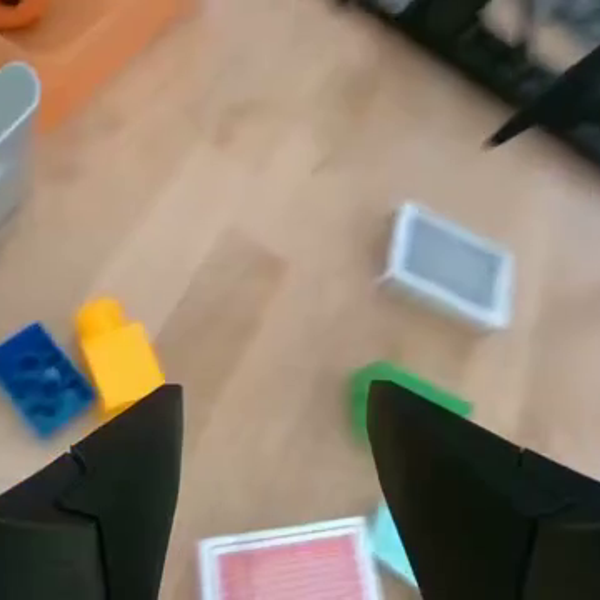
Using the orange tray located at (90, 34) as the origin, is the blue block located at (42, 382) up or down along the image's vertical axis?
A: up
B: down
B
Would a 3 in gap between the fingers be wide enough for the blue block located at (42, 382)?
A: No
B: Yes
B
